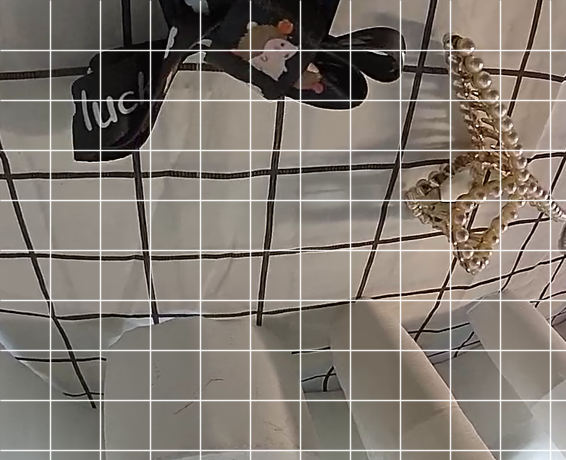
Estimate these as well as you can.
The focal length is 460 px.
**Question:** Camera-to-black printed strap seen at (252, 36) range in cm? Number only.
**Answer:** 9

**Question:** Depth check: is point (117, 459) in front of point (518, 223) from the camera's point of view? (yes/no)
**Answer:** Yes.

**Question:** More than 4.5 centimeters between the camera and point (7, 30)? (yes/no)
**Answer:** Yes.

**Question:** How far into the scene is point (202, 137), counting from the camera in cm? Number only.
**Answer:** 15

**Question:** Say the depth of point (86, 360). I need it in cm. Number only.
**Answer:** 23

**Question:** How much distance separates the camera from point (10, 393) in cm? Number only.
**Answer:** 20

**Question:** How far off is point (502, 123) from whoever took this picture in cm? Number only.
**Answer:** 14

